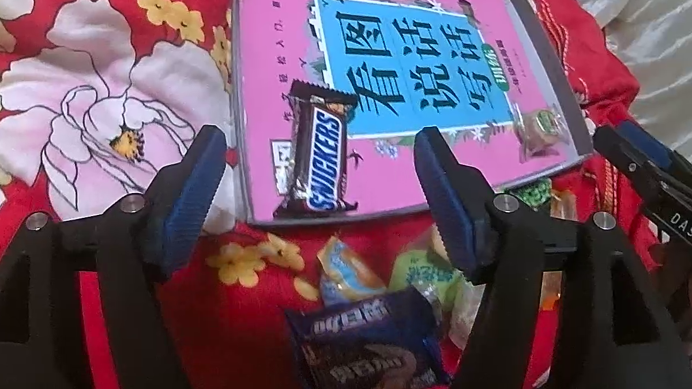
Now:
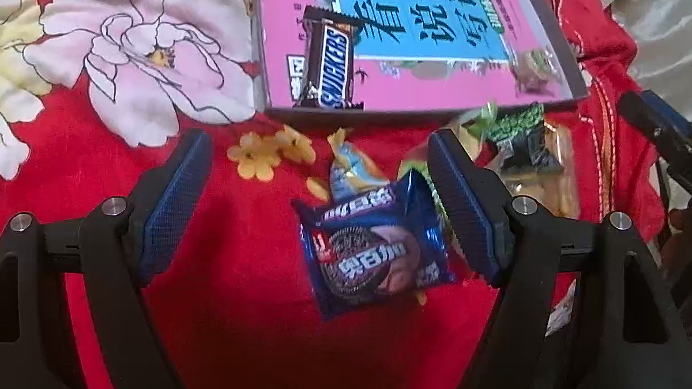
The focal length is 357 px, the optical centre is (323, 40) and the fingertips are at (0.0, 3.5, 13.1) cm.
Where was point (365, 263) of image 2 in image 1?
[357, 371]
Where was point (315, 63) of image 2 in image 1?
[303, 155]
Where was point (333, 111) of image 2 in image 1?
[323, 218]
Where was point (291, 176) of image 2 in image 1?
[278, 279]
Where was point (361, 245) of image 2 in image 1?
[353, 357]
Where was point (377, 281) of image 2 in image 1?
[370, 385]
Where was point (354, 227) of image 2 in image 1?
[346, 342]
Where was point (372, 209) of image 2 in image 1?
[366, 326]
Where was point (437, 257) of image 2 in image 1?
[433, 363]
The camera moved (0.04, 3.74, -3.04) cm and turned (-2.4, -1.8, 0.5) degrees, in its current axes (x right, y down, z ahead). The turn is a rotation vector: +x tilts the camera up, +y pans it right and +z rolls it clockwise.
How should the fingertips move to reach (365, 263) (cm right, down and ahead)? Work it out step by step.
In image 1: (357, 371)
Lens distortion: too large to triangulate
Depth by eye ~ 13.9 cm
Right of the camera ~ 1.9 cm
Down from the camera ~ 10.2 cm
Offset = (right, down, depth) - fingertips = (1.9, 10.2, 13.9) - (0.0, 3.5, 13.1) = (1.9, 6.7, 0.8) cm
Between the fingers? no
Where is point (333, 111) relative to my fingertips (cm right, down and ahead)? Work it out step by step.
In image 1: (323, 218)
Lens distortion: too large to triangulate
Depth by eye ~ 17.5 cm
Right of the camera = (x - centre x) * depth / focal length = (333 - 323) * 17.5 / 357 = 0.5 cm
Down from the camera = (y - centre y) * depth / focal length = (111 - 40) * 17.5 / 357 = 3.5 cm
Offset = (right, down, depth) - fingertips = (0.5, 3.5, 17.5) - (0.0, 3.5, 13.1) = (0.5, 0.0, 4.4) cm
Between the fingers? no
